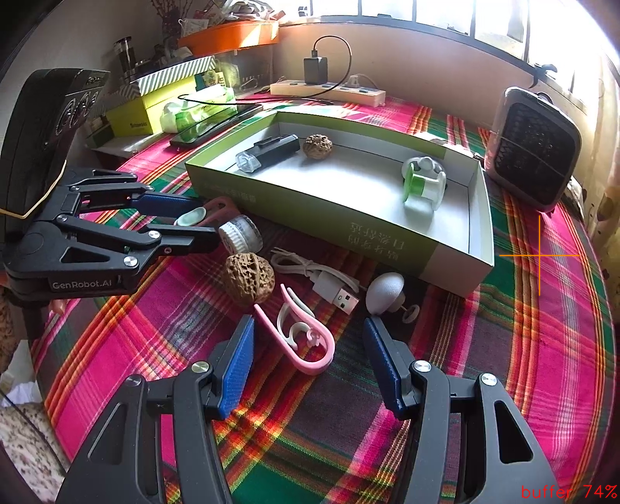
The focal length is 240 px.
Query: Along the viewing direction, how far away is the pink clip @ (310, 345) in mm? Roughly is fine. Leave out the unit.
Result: 118
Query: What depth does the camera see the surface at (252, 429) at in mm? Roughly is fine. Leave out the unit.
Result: 91
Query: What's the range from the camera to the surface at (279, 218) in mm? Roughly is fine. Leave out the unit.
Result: 166
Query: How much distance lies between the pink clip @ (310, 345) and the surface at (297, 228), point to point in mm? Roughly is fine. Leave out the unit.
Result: 81
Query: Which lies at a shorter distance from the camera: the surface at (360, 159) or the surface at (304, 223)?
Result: surface at (304, 223)
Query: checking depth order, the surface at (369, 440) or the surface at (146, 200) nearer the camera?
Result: surface at (369, 440)
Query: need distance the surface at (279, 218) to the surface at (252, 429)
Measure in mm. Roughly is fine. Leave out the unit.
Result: 134
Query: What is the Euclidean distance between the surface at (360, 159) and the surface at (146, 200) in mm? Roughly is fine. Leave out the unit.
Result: 202
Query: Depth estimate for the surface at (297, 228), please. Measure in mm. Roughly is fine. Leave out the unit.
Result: 164
